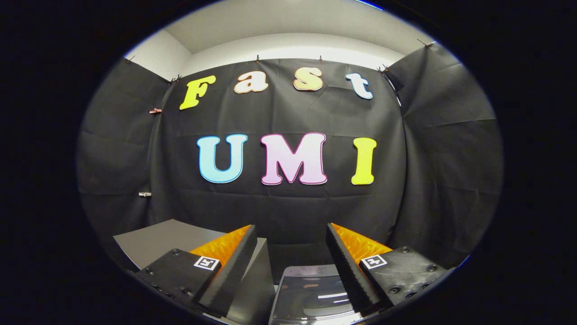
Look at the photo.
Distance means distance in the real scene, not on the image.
<question>If I drew a straight line from the point at <292, 145> to the point at <217, 197>, how long would it be?</question>
<answer>approx. 56.3 centimetres</answer>
<question>Give me the range from the camera to the point at <274, 102>.</question>
<answer>approx. 78.5 centimetres</answer>
<question>I want to know how far the point at <377, 131> is from the camera.</question>
<answer>approx. 78.7 centimetres</answer>
